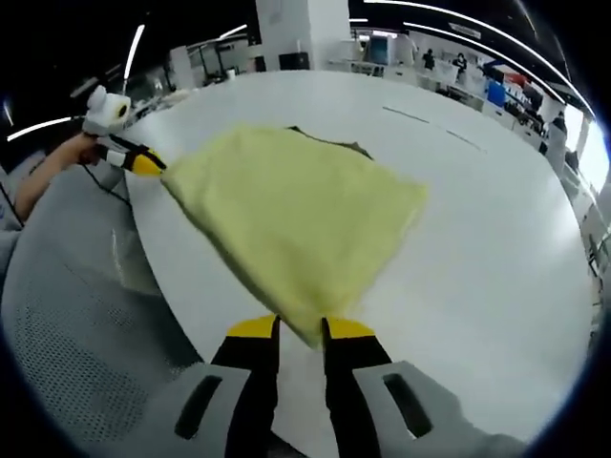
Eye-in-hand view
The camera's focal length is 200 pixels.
camera-nearest of the spot at pixel (269, 281) and the spot at pixel (306, 333): the spot at pixel (306, 333)
the spot at pixel (455, 262) distance from viewpoint: 5.9 inches
measured distance the spot at pixel (455, 262) to the spot at pixel (170, 217): 12.9 inches
depth to the spot at pixel (359, 226): 7.2 inches
